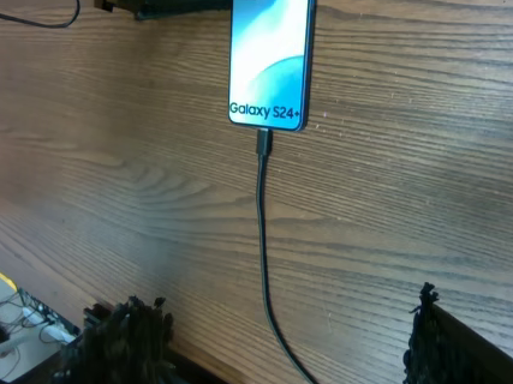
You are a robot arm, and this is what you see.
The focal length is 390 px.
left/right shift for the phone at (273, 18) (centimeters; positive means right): -1.4
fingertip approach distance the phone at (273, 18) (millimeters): 251
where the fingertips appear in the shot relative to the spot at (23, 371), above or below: above
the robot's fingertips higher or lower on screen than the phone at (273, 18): lower
